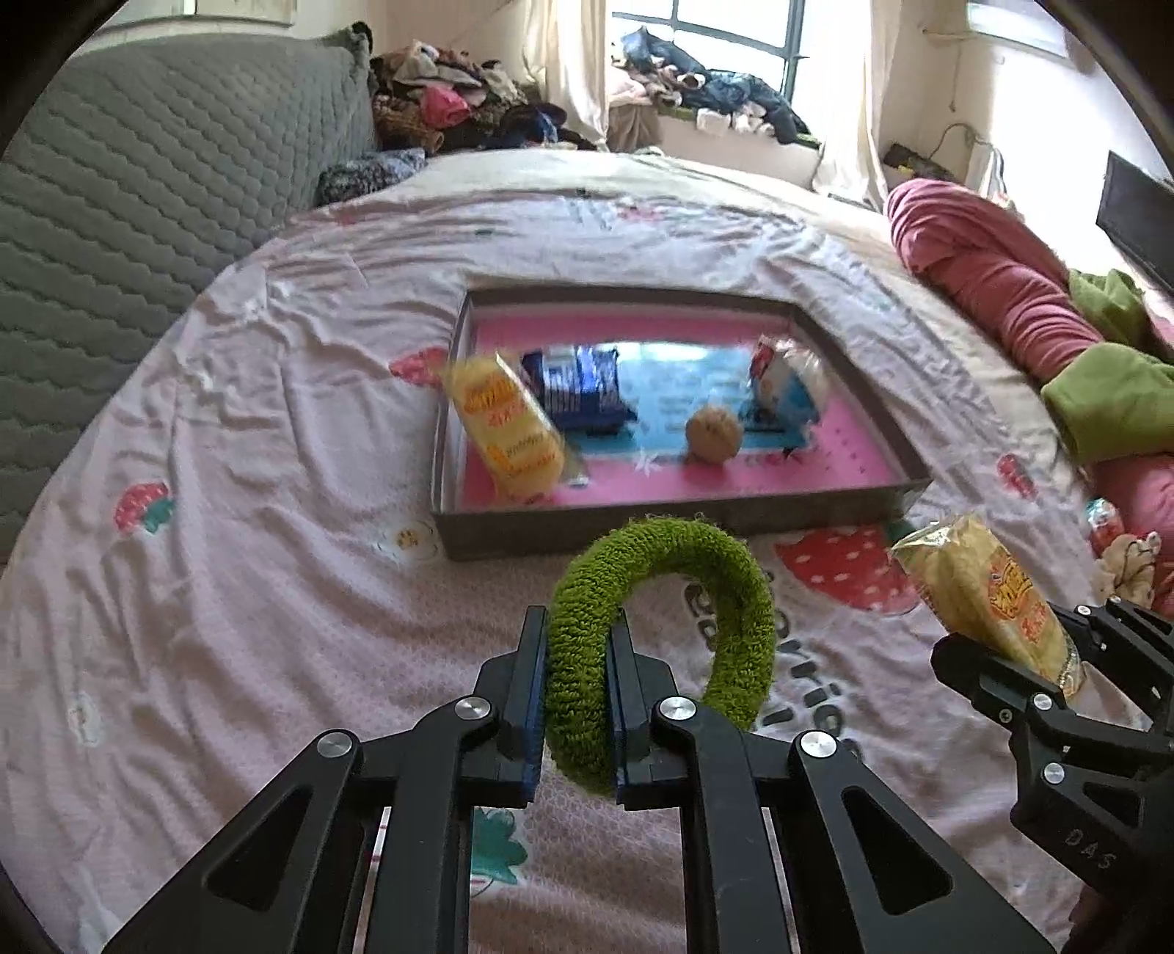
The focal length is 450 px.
Operator: With x increasing to the right across the image, is the x-coordinate of the blue packet at [580, 386] less than that of the blue-white packet at [789, 382]?
a: yes b: no
Robot: a: yes
Operator: Suppose the frame gets spun around a half turn. Would the blue packet at [580, 386] then be to the left or right of the blue-white packet at [789, 382]?
a: right b: left
Robot: a: right
